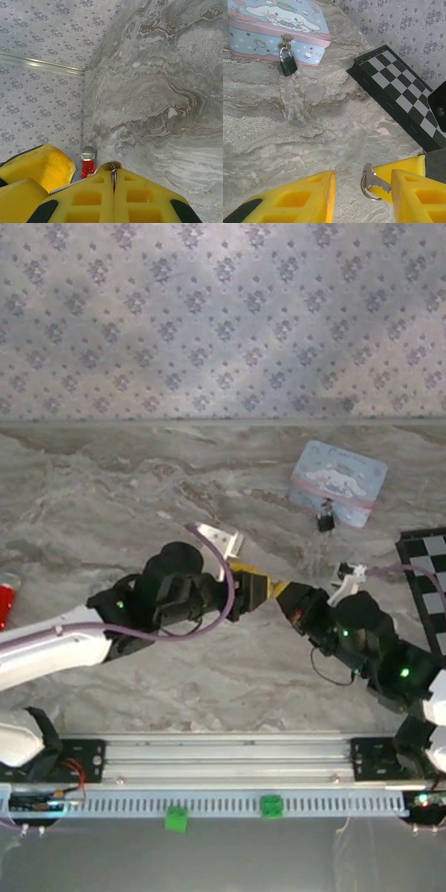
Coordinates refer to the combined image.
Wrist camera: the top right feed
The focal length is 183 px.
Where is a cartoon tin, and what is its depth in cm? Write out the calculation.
Position in the image: (278, 28)
Endpoints: (229, 32), (329, 32)
Size in the image = 329 - 229 = 100 px
True size: about 17.3 cm
Distance = focal length * true size / size in the image = 183 * 17.3 / 100 = 31.7 cm
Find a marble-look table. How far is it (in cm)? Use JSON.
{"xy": [278, 121], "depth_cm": 29.8}
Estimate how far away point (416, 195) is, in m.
0.067
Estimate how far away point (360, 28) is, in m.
0.709
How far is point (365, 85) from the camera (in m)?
0.446
